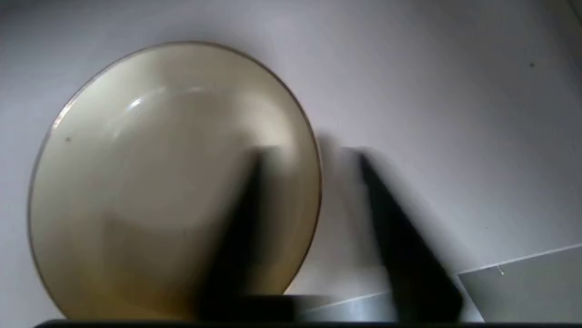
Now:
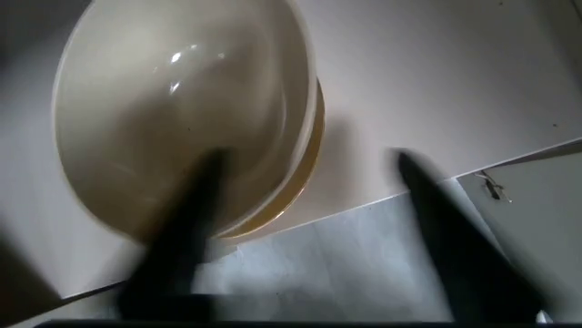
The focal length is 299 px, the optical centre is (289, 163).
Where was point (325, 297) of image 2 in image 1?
out of view
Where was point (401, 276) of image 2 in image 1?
out of view
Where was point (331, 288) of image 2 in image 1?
out of view
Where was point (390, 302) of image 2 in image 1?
out of view
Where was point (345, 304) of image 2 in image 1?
out of view
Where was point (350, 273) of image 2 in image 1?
out of view
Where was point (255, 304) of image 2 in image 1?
out of view
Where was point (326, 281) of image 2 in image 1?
out of view
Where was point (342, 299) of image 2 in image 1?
out of view
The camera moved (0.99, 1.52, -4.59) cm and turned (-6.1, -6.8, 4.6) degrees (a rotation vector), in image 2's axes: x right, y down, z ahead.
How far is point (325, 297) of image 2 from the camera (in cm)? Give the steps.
Same point in image 1: out of view, so can't triangulate
Depth by eye: about 58.2 cm
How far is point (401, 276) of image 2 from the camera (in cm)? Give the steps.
Same point in image 1: out of view, so can't triangulate
Depth by eye: about 54.3 cm
